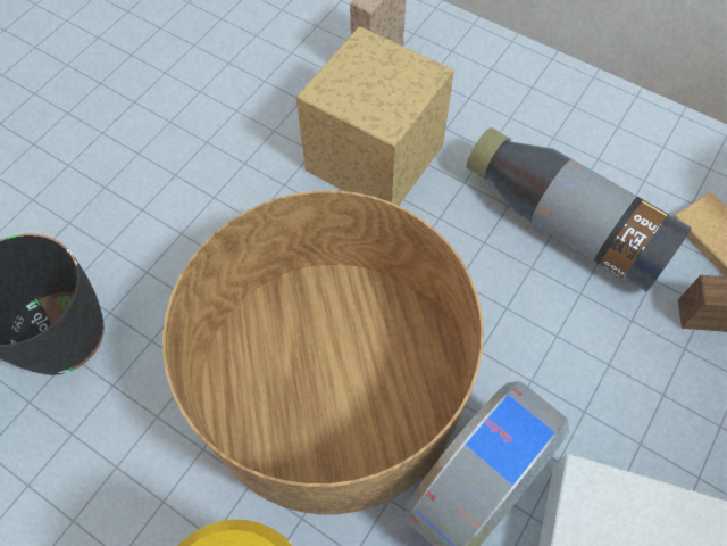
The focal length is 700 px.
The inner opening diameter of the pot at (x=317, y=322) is 0.147 m.
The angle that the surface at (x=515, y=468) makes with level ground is 4°.
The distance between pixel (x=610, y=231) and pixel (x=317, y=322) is 0.175 m.
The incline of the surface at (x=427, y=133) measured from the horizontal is 90°.
